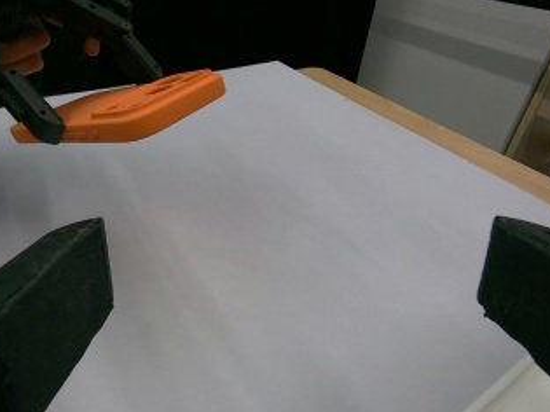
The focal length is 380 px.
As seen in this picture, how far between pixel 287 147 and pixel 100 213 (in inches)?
8.78

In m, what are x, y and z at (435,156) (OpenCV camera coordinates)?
(0.191, -0.059, 0.459)

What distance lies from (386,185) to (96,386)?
12.37 inches

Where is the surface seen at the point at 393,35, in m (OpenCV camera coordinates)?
(0.502, -0.722, 1.622)

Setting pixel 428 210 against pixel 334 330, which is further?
pixel 428 210

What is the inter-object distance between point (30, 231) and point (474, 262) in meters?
0.37

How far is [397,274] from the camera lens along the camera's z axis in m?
0.30

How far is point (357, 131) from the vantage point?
499 mm

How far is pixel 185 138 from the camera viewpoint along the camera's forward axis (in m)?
0.46

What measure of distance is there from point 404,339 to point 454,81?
1.49 meters

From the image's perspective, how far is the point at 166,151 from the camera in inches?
17.13

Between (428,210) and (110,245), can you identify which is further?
(428,210)

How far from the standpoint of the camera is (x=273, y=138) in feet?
1.55

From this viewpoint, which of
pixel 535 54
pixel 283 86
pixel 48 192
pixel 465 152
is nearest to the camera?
pixel 48 192

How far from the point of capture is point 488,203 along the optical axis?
38.7cm

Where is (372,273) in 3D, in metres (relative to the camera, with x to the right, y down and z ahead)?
(0.077, 0.053, 0.303)

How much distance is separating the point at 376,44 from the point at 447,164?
1.45 metres

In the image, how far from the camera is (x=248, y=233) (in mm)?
332

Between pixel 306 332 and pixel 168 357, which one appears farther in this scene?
pixel 306 332

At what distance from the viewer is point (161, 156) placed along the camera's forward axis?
0.42 m

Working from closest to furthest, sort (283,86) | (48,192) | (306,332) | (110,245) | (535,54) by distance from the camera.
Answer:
(306,332) < (110,245) < (48,192) < (283,86) < (535,54)

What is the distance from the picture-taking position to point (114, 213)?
340 mm

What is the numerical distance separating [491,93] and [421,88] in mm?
282
